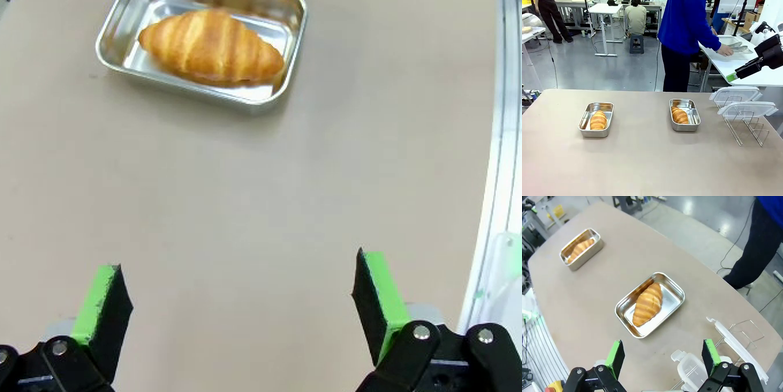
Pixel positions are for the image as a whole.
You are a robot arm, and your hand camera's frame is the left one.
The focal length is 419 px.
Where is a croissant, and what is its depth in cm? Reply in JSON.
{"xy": [210, 47], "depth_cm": 39.1}
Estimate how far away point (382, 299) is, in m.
0.106
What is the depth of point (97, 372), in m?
0.085
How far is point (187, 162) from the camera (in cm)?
40.0
